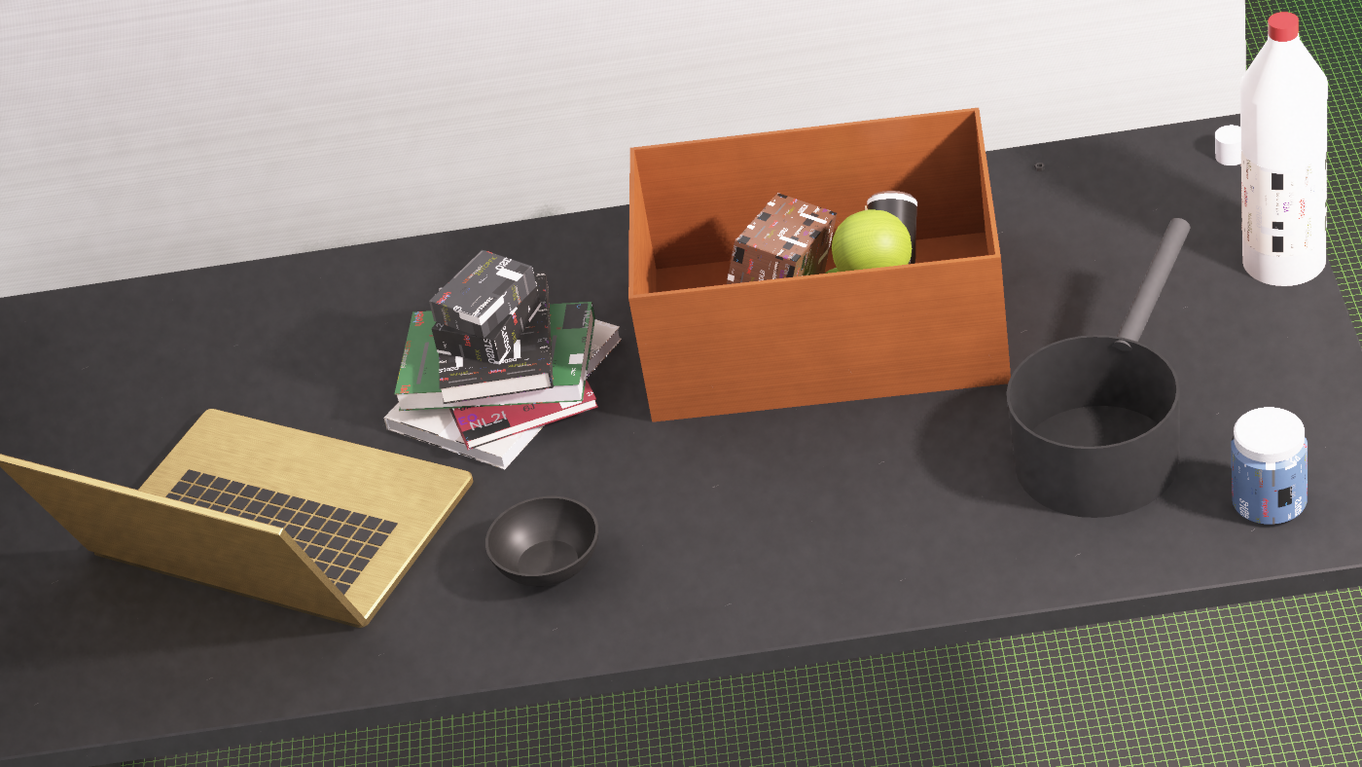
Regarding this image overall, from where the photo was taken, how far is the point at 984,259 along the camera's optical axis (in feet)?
9.767

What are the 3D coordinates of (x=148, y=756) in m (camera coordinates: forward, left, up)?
(2.884, 0.521, -0.365)

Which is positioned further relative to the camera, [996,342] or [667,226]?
[667,226]

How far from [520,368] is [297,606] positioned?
0.350m

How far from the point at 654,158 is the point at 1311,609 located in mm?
1167

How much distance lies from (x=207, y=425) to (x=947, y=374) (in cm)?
80.1

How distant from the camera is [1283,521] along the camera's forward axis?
2868 millimetres

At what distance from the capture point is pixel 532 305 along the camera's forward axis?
3147mm

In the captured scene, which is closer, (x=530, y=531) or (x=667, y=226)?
(x=530, y=531)

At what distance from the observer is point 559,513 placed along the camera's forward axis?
2.992 meters

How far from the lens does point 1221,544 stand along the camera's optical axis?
9.404 feet

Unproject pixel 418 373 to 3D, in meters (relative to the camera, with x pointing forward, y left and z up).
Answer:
(3.144, 0.280, 0.011)

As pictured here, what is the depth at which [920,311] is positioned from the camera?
9.912 feet

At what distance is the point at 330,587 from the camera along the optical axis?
2861mm

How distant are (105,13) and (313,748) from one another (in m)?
1.025

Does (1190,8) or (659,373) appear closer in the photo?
(659,373)

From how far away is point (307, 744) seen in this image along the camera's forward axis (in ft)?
12.697
